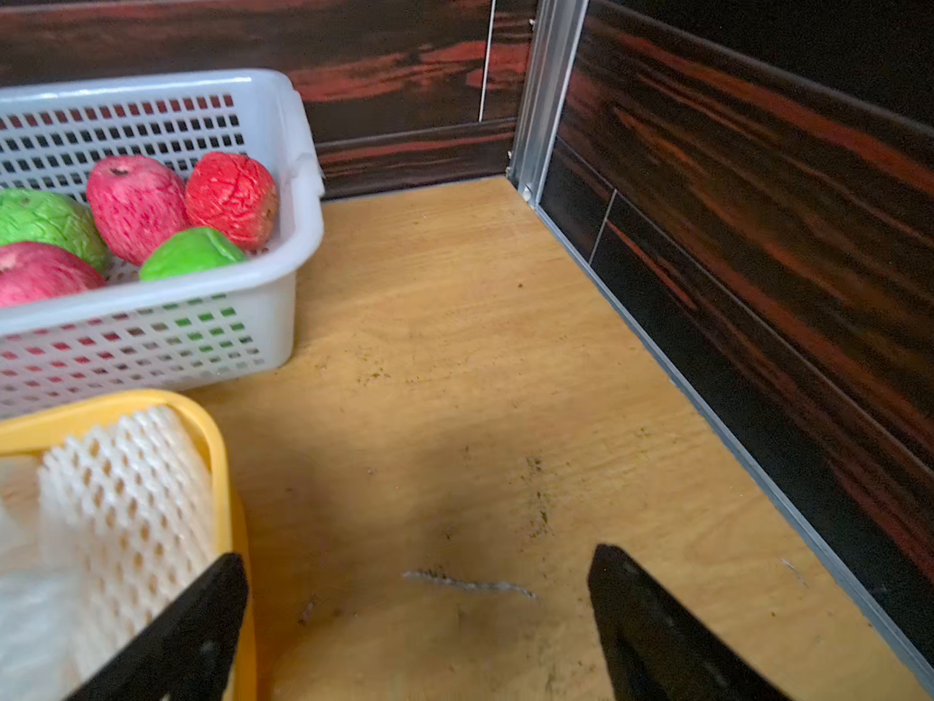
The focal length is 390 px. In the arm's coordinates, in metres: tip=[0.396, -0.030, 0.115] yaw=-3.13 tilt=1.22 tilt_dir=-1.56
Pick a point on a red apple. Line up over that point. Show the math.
Red apple: pixel (21, 273)
Going straight down, the gripper lands at: (413, 647)
Error right in the picture ≈ -0.210 m
Error up in the picture ≈ 0.140 m
Picture right, in the arm's axes = (cos(yaw), sin(yaw)) = (cos(-3.13), sin(-3.13)) = (-1.000, -0.012)
Picture up, in the arm's axes = (-sin(yaw), cos(yaw)) = (0.012, -1.000)
Move = error right * picture right + error up * picture up = -0.210 * (-1.000, -0.012) + 0.140 * (0.012, -1.000) = (0.212, -0.137) m
Goal = tip + move = (0.396, -0.030) + (0.212, -0.137) = (0.608, -0.167) m
Distance to move = sqrt(0.212^2 + (-0.137)^2) = 0.252 m
Lined up before moving (within 0.02 m)? 0.252 >= 0.02, so no
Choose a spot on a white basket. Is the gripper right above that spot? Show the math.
White basket: pixel (91, 351)
Going straight down, the gripper lands at: (413, 647)
Error right in the picture ≈ -0.157 m
Error up in the picture ≈ 0.099 m
Picture right, in the arm's axes = (cos(yaw), sin(yaw)) = (cos(-3.13), sin(-3.13)) = (-1.000, -0.012)
Picture up, in the arm's axes = (-sin(yaw), cos(yaw)) = (0.012, -1.000)
Move = error right * picture right + error up * picture up = -0.157 * (-1.000, -0.012) + 0.099 * (0.012, -1.000) = (0.158, -0.097) m
Goal = tip + move = (0.396, -0.030) + (0.158, -0.097) = (0.554, -0.127) m
Distance to move = sqrt(0.158^2 + (-0.097)^2) = 0.185 m
Lined up (within 0.02 m)? 0.185 >= 0.02, so no
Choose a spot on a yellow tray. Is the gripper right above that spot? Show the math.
Yellow tray: pixel (28, 434)
Going straight down, the gripper lands at: (413, 647)
Error right in the picture ≈ -0.166 m
Error up in the picture ≈ 0.061 m
Picture right, in the arm's axes = (cos(yaw), sin(yaw)) = (cos(-3.13), sin(-3.13)) = (-1.000, -0.012)
Picture up, in the arm's axes = (-sin(yaw), cos(yaw)) = (0.012, -1.000)
Move = error right * picture right + error up * picture up = -0.166 * (-1.000, -0.012) + 0.061 * (0.012, -1.000) = (0.167, -0.059) m
Goal = tip + move = (0.396, -0.030) + (0.167, -0.059) = (0.563, -0.089) m
Distance to move = sqrt(0.167^2 + (-0.059)^2) = 0.177 m
Lined up (within 0.02 m)? 0.177 >= 0.02, so no
